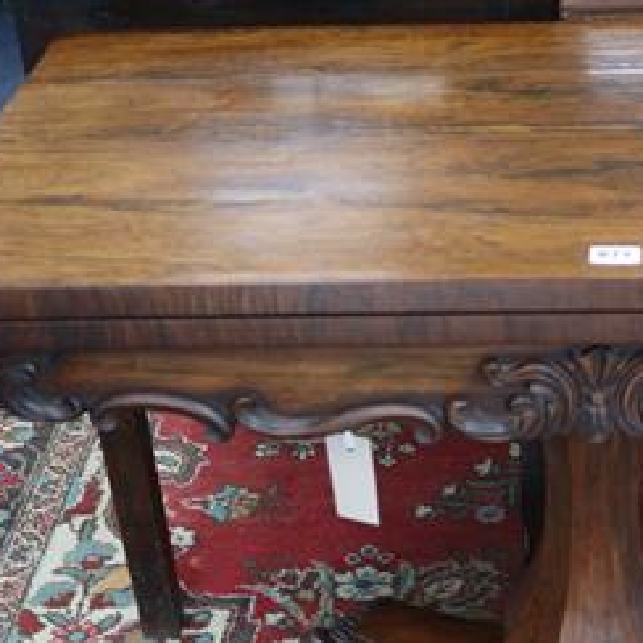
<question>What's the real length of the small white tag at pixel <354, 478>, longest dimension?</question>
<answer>0.08 metres.</answer>
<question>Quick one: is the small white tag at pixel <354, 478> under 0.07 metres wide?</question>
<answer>Yes.</answer>
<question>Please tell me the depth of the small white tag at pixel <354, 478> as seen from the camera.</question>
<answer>1.97 metres.</answer>
